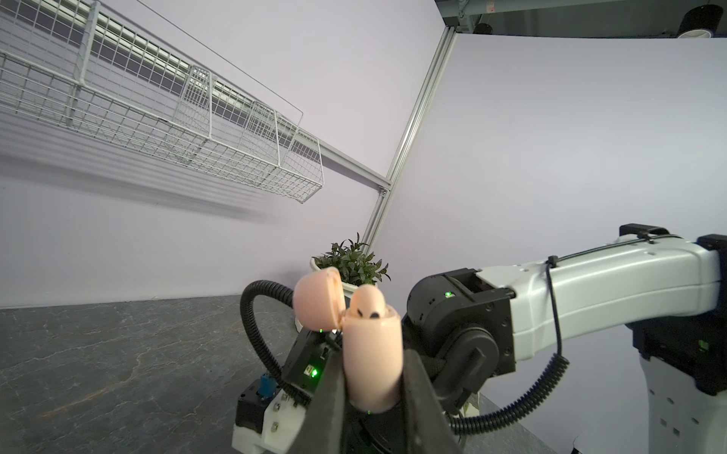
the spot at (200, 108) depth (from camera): 17.5 inches
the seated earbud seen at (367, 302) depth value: 3.2 inches
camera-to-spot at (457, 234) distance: 31.8 inches
